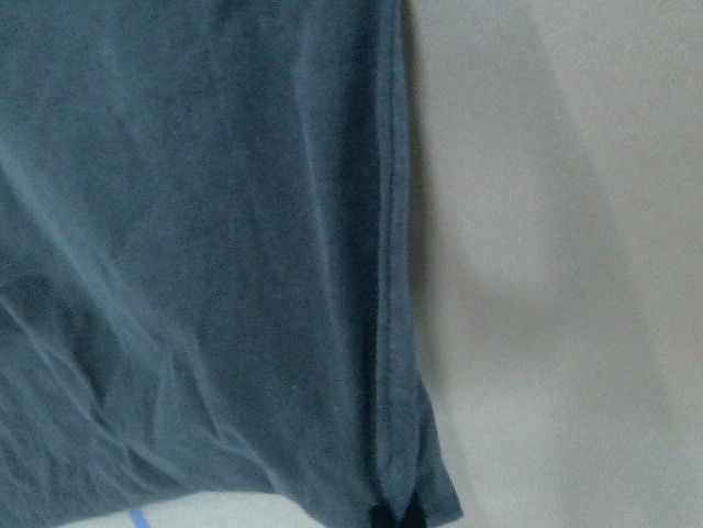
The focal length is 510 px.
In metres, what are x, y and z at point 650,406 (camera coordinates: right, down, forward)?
(0.096, 0.046, 0.162)

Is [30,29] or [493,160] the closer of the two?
[493,160]

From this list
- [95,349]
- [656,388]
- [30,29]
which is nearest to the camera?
[656,388]

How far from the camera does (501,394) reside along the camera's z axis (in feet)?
0.582

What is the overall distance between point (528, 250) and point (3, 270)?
0.788 feet

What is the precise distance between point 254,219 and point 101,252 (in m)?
0.074

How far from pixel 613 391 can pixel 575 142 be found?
0.265 ft

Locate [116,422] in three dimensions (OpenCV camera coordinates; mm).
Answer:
(-114, 78, 245)

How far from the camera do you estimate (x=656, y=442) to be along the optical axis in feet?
0.540

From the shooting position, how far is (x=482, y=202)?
0.163 meters

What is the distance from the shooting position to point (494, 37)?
0.491ft

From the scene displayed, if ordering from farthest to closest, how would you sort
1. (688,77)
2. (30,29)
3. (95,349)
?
(95,349) > (30,29) > (688,77)

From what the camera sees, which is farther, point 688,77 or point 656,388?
point 656,388

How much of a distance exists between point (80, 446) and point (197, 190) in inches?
6.55

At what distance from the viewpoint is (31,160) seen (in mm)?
213

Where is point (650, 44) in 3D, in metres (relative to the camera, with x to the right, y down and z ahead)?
(0.081, -0.059, 0.138)

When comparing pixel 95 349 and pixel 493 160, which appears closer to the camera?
pixel 493 160

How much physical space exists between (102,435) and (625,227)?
0.249m

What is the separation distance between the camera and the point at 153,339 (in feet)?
0.703

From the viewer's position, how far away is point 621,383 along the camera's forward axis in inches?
6.44

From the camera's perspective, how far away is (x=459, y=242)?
16.8 cm

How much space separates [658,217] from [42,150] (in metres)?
0.228

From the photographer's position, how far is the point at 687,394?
158 millimetres
